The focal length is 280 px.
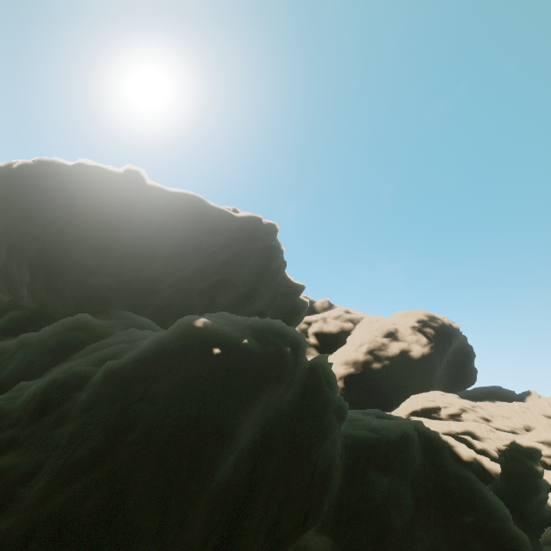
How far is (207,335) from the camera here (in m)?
13.6

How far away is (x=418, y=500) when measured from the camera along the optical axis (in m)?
18.1

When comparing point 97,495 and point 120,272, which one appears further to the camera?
point 120,272

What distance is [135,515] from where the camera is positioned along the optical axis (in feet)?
29.1

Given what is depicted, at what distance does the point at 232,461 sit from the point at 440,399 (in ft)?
189

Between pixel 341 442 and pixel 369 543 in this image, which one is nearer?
pixel 369 543

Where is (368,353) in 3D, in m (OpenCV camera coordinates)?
(26.38, 22.01, 77.81)

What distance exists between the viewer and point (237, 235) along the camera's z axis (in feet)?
120

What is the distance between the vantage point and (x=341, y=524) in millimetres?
16094

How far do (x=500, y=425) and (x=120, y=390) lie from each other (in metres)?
64.1

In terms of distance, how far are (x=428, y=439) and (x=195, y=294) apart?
24976mm

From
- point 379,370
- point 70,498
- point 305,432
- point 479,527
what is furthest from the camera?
point 379,370

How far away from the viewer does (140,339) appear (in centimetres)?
1736

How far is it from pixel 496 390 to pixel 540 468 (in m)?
50.8

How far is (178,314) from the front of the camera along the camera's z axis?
2888 cm

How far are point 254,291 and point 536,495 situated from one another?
114ft

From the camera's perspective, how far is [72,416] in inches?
409

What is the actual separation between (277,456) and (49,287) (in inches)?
983

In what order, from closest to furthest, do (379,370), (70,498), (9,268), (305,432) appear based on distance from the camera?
(70,498) < (305,432) < (9,268) < (379,370)

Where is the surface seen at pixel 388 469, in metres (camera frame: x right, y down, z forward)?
(7.60, 13.03, 18.48)

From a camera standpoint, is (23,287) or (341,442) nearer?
(341,442)

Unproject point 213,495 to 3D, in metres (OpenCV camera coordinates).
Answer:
(-2.73, 9.75, 12.21)

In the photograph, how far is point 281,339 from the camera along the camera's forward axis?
651 inches
